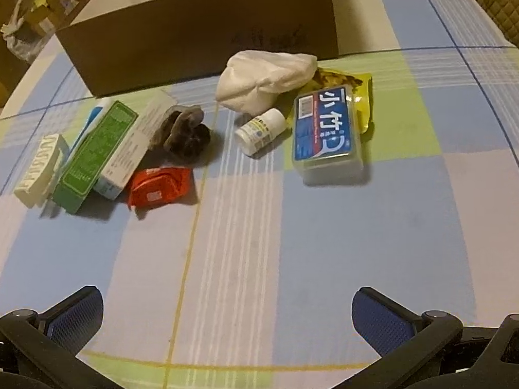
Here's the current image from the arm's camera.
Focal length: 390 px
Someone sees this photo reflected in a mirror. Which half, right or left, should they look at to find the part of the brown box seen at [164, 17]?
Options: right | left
right
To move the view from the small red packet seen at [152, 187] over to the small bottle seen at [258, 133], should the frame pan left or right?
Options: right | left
right
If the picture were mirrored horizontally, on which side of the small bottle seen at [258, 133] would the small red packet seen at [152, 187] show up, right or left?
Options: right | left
right
